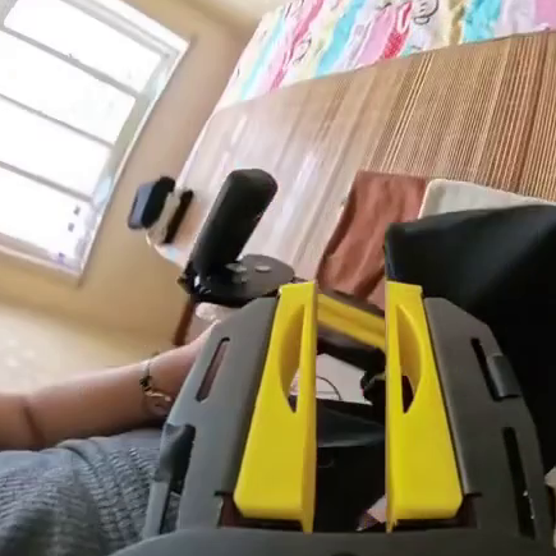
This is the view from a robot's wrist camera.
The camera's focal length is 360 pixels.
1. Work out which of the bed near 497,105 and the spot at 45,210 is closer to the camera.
the bed near 497,105
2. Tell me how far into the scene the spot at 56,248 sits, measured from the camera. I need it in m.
around 2.156 metres
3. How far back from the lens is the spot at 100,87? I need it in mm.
around 1999 millimetres
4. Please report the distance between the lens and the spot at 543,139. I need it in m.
around 0.525 metres
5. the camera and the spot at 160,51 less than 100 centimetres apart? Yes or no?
no
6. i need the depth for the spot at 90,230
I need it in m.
around 2.226 metres
